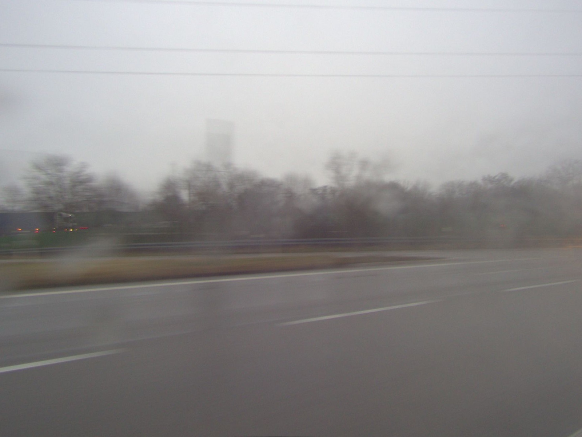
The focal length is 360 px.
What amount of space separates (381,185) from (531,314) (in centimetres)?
3444

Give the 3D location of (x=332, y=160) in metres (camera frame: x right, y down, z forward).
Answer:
(4.52, -6.12, 39.55)

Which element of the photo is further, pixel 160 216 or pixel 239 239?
pixel 160 216

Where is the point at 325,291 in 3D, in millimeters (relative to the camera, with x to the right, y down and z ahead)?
(731, 1517, 7764)

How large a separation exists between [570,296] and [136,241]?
25109 mm

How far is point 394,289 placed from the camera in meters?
7.87

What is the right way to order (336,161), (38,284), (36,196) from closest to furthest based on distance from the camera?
(38,284) < (36,196) < (336,161)

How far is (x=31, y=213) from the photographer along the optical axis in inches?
2424

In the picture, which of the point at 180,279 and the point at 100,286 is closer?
the point at 100,286

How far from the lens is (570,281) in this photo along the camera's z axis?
9719mm

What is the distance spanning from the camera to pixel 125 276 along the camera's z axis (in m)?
8.59

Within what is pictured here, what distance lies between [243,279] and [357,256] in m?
5.77

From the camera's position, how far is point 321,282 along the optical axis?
8.80 m

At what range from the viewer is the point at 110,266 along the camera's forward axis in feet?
32.8

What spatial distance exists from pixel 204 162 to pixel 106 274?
4.57m

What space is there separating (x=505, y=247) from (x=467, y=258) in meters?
12.1

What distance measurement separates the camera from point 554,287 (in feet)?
28.2

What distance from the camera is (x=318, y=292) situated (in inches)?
292

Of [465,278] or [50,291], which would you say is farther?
[465,278]

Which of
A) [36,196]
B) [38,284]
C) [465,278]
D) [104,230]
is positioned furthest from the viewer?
[36,196]

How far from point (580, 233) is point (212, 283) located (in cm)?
2944

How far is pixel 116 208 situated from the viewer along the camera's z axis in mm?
29334

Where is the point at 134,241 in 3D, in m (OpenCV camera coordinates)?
(-11.56, 1.61, 25.91)
